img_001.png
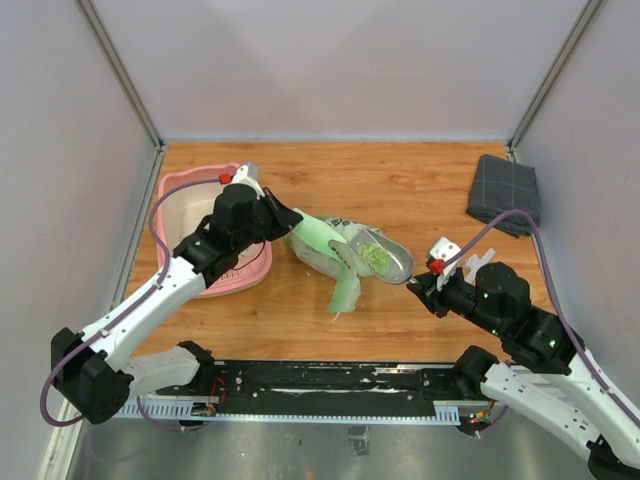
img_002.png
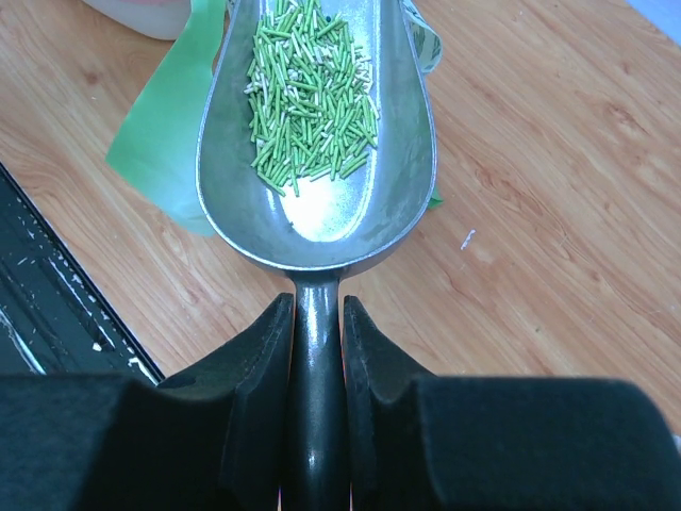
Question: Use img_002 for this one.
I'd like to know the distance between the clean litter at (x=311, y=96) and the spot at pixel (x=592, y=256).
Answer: 37.8 centimeters

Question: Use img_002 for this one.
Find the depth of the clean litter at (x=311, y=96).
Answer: 16.8 centimeters

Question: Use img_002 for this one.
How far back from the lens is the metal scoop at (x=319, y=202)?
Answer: 15.9 centimeters

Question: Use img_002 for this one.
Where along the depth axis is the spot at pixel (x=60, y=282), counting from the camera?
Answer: 36.0 centimeters

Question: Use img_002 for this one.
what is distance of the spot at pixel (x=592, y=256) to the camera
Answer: 42.1 centimeters

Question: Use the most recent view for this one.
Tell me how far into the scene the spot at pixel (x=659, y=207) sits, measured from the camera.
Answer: 44.7 centimeters

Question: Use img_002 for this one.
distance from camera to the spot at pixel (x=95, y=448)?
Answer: 3.0 centimeters

